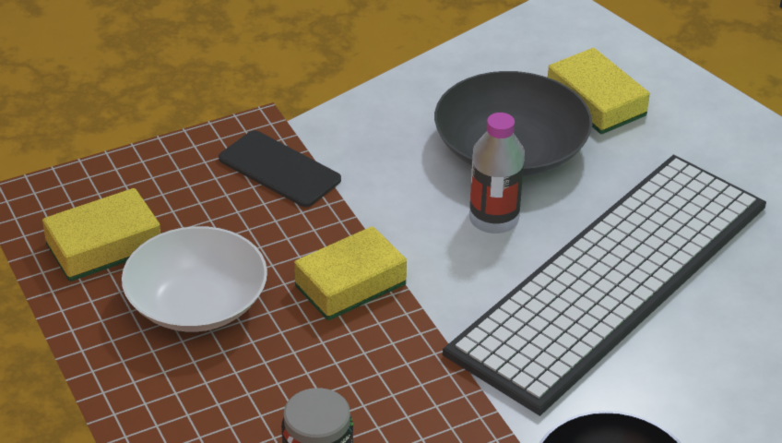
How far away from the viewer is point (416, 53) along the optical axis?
333.9 cm

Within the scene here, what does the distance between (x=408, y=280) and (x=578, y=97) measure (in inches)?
13.74

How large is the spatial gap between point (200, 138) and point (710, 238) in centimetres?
62.3

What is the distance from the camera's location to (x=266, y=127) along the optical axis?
2.108 m

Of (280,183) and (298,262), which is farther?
(280,183)

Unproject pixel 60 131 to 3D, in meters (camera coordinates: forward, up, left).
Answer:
(3.143, 0.165, 0.606)

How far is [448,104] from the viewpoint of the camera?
209.1 cm

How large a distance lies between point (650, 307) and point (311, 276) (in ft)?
1.213

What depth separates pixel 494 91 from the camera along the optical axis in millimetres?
2126

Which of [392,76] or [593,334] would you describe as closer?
[593,334]

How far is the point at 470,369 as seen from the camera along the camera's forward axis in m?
1.798

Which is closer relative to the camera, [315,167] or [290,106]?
[315,167]

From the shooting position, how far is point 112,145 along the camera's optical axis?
311.5 centimetres

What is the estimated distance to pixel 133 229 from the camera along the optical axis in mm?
1907

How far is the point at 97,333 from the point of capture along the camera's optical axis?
1.840m

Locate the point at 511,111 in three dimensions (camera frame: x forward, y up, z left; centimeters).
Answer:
(212.3, 13.6, -14.9)

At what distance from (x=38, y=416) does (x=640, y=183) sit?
1.086 meters
